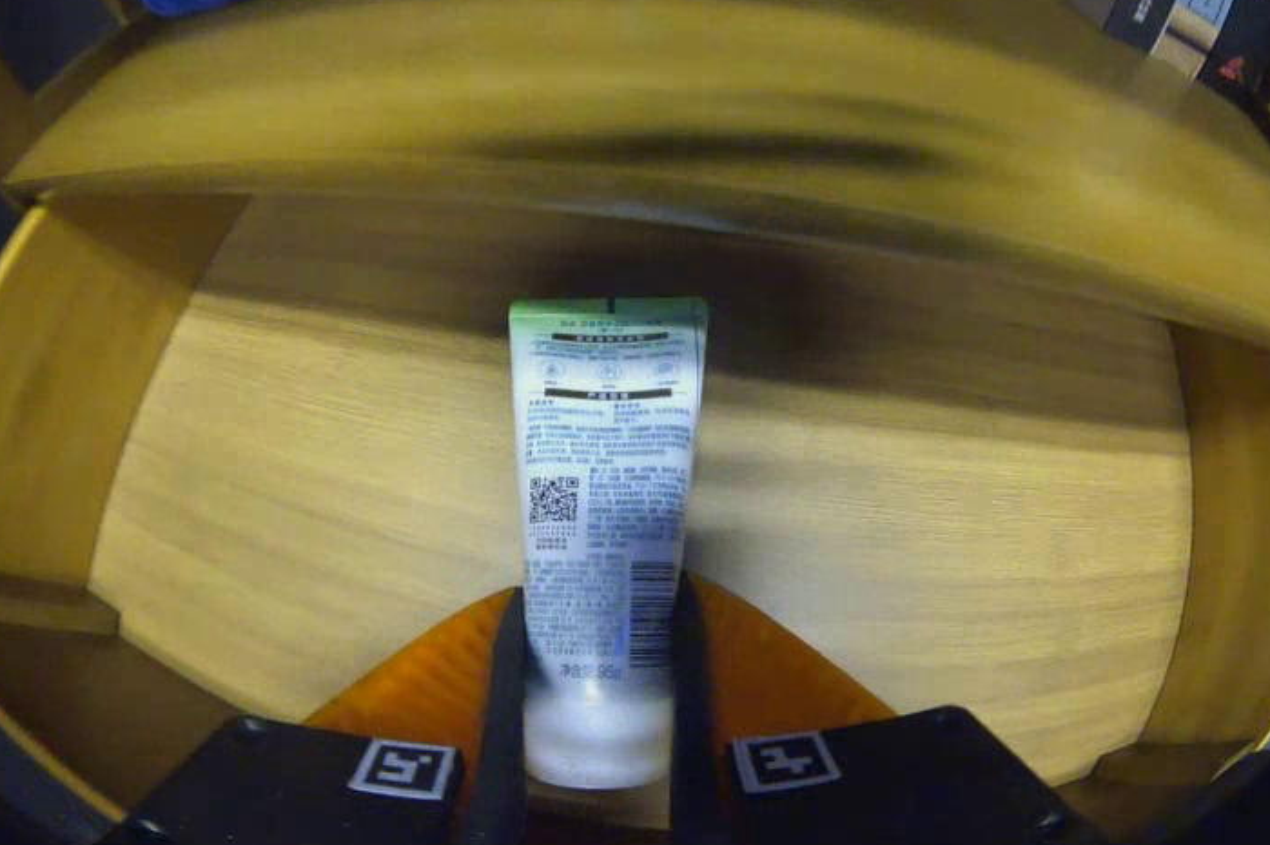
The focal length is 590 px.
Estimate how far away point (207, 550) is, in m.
0.21
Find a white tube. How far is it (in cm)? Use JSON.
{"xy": [605, 499], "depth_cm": 12.0}
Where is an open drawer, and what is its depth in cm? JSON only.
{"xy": [296, 499], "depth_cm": 22.2}
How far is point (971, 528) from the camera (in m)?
0.20
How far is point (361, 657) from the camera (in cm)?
19.0
